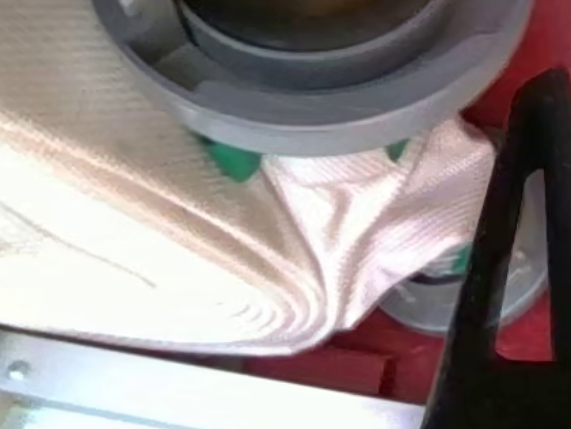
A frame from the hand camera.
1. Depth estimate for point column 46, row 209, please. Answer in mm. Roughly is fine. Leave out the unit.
264
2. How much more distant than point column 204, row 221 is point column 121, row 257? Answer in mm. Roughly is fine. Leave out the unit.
44
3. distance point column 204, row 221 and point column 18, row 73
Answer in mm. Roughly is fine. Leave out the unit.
70
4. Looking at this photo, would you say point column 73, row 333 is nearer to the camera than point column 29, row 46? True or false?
false
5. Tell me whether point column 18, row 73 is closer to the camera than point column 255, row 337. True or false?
true
